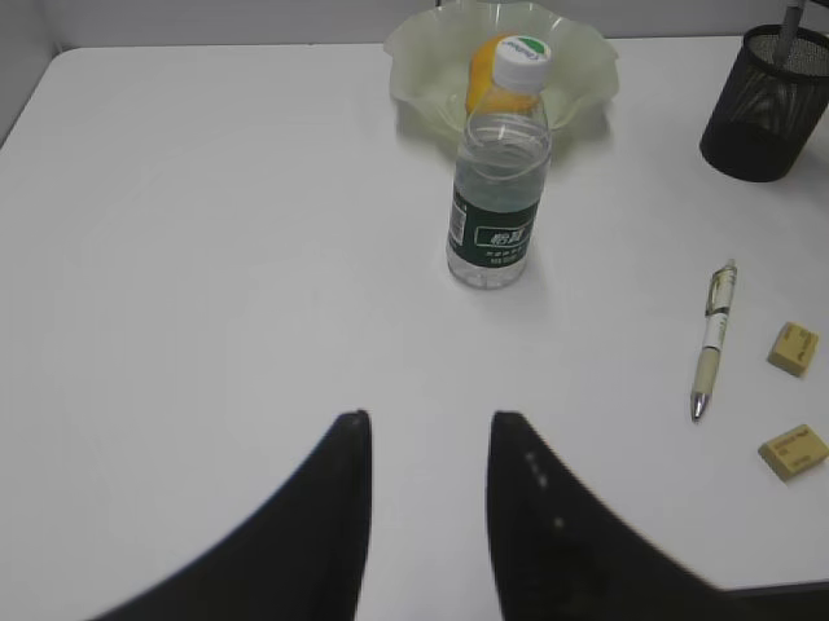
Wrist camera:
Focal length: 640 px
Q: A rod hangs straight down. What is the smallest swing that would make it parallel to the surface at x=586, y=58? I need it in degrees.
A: 35 deg
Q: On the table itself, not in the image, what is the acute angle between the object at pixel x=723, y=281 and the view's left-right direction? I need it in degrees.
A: 66 deg
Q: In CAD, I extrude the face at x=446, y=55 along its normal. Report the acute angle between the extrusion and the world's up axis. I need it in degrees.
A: 62 deg
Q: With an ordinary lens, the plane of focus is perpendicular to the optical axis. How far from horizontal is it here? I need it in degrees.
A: 40 deg
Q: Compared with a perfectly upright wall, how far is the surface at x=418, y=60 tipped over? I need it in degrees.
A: 29 deg
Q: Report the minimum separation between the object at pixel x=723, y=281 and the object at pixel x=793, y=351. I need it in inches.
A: 1.1 in
